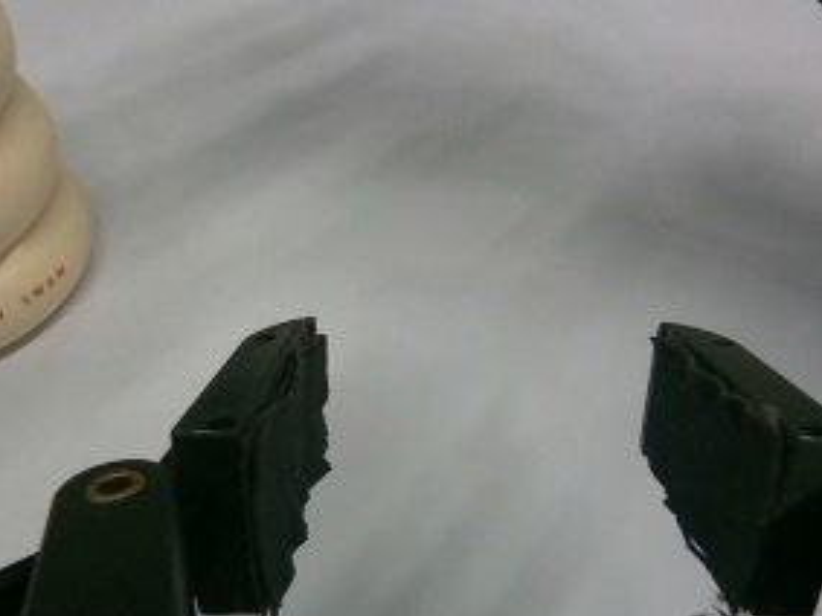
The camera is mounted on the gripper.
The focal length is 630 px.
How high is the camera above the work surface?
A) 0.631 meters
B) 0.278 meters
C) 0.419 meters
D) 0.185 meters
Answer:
D
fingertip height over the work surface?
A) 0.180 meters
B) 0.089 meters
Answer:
B
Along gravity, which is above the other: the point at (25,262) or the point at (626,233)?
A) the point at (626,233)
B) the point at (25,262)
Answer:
B
